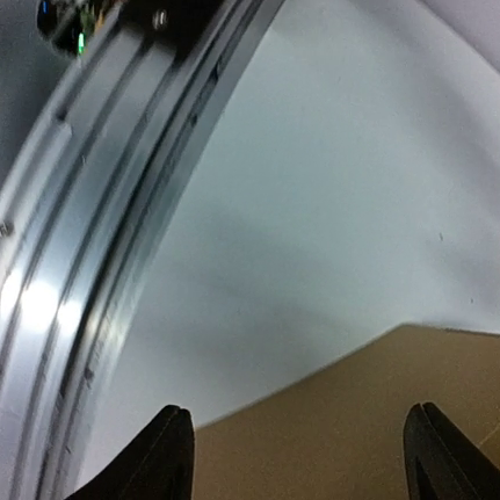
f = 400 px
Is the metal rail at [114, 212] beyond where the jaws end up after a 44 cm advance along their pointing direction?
No
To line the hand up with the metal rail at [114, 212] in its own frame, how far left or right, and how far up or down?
Go 13.1 cm left and 2.1 cm down.
